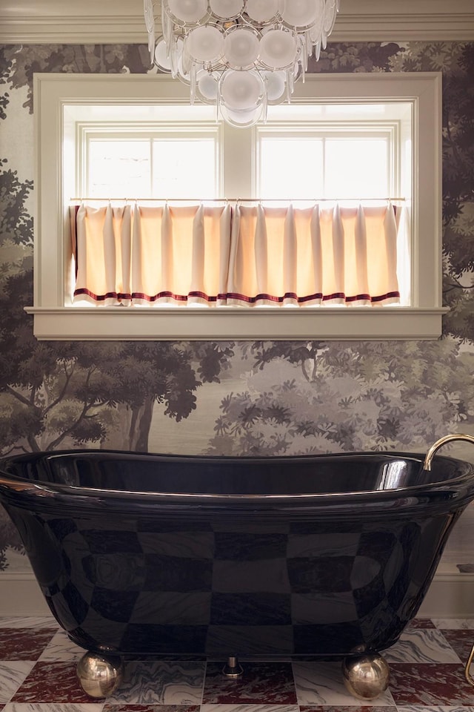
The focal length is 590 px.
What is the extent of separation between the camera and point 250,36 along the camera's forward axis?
148 cm

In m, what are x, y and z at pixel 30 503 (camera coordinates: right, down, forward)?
(-0.58, 0.42, 1.68)

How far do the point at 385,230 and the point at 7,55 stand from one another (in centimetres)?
183

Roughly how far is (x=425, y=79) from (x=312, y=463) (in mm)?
1699

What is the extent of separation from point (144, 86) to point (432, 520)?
2081 millimetres

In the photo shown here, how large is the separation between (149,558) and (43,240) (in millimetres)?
1512

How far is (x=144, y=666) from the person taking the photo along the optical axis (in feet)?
6.61

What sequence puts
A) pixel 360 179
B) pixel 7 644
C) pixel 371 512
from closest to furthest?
pixel 371 512, pixel 7 644, pixel 360 179

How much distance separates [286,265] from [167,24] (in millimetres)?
1280

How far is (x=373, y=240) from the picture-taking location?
2.70 meters

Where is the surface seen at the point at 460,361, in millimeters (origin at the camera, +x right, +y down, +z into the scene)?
(965, 24, 2559)

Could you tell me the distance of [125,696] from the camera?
184cm

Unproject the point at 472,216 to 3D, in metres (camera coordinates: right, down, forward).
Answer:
(1.02, -0.60, 2.56)

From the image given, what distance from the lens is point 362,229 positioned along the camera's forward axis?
8.72 ft

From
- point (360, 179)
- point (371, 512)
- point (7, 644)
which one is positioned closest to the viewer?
point (371, 512)

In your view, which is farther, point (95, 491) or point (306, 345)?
point (306, 345)

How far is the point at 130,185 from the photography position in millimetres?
2836

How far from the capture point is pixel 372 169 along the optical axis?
2.84m

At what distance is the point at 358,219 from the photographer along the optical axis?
2.66m

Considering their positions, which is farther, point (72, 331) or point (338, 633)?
point (72, 331)

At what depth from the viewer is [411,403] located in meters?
2.55

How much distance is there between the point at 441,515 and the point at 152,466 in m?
1.12

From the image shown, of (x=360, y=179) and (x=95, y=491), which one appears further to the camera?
(x=360, y=179)
